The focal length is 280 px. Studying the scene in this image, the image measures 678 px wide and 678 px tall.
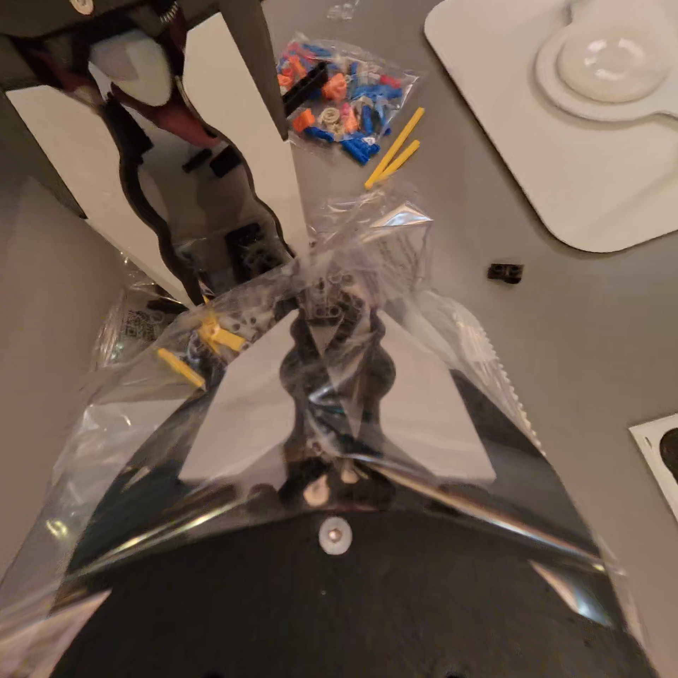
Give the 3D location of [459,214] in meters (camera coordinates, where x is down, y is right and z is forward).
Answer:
(-0.076, 0.074, 0.175)

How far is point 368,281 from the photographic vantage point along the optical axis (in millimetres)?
161

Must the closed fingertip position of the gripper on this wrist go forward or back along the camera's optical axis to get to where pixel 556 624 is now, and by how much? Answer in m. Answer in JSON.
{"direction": "back", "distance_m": 0.112}

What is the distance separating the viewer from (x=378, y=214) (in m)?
0.179

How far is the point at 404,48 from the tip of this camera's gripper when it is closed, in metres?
0.215

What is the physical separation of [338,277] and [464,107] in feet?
0.503

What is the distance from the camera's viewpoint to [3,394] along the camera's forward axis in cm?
17.3

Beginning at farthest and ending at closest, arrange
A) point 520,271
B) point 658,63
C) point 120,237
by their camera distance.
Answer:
point 658,63, point 520,271, point 120,237

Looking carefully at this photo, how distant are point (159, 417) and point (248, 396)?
0.354ft

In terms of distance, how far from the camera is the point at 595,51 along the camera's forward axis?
18.1 cm

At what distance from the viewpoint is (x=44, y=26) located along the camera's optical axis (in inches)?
3.40

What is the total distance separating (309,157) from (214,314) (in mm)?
126

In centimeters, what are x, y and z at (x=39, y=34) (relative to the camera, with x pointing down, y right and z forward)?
(-9.3, -9.2, 8.7)

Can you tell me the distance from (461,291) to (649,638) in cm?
16.9

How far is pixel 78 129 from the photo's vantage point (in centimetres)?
10.3

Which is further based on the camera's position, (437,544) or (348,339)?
(348,339)

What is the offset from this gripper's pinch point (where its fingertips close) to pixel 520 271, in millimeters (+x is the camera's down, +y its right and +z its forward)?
(-22, 98, 2)

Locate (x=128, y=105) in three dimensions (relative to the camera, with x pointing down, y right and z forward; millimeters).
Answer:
(-113, -101, 137)

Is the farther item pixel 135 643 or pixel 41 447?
pixel 41 447

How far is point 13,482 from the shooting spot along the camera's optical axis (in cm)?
15.9

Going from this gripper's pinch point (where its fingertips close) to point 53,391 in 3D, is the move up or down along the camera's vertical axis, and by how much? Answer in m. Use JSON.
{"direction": "down", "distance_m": 0.046}

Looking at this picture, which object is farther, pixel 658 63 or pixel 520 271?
pixel 658 63

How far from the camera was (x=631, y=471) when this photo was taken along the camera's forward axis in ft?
0.437

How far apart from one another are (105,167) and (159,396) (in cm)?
11.1

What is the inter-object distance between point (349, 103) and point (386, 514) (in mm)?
246

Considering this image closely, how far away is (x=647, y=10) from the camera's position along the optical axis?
192mm

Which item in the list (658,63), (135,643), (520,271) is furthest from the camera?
(658,63)
